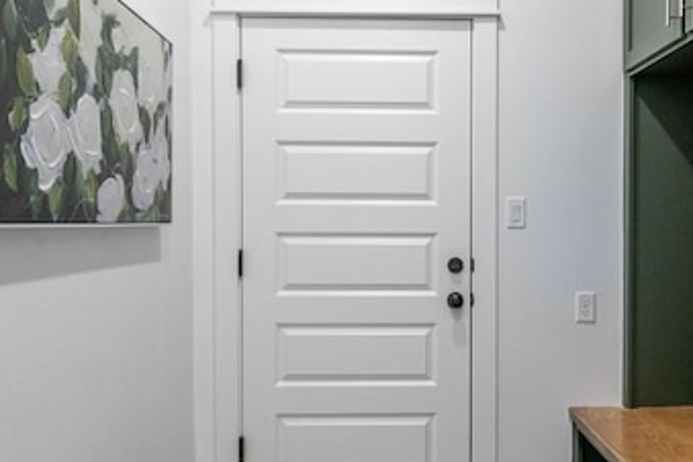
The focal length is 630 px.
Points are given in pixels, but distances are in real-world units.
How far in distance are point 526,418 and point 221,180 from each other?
162 centimetres

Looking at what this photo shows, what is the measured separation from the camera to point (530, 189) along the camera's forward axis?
259cm

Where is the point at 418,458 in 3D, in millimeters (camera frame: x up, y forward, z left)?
(-961, 2633, -307)

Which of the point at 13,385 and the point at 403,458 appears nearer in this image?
the point at 13,385

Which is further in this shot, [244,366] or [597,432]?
[244,366]

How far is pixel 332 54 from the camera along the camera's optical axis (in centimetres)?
263

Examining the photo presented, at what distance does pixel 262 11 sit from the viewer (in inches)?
103

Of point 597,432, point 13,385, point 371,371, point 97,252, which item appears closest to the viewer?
point 13,385

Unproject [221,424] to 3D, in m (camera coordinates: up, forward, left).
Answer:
(-0.81, 2.68, 0.51)

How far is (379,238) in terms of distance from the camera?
264cm

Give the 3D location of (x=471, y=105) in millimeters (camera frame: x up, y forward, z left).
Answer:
(522, 2603, -524)

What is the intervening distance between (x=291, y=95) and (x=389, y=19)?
1.68 feet

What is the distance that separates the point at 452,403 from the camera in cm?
262

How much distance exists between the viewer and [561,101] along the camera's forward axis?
2.58m

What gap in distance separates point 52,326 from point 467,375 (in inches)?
64.7

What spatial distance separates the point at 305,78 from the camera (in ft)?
8.66

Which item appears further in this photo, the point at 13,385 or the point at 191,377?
the point at 191,377

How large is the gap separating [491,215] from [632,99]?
2.41ft

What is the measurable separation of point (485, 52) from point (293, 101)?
82 cm

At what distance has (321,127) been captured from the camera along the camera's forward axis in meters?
2.63

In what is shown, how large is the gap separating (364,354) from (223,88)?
49.1 inches

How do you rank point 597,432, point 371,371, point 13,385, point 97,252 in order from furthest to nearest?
point 371,371
point 597,432
point 97,252
point 13,385

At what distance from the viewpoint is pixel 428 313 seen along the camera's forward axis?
2.62 m
